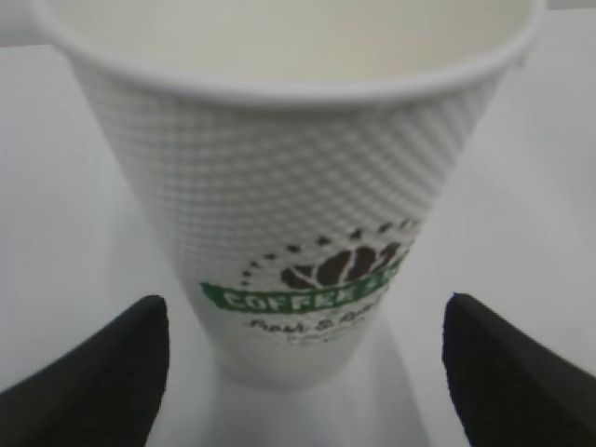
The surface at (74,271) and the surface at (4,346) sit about 3.4 centimetres from each other.
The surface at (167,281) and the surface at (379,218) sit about 11.8 centimetres from each other.
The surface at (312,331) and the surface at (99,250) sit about 11.1 centimetres from each other.
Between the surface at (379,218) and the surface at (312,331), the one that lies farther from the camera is the surface at (312,331).
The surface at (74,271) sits 17.8 centimetres from the camera.
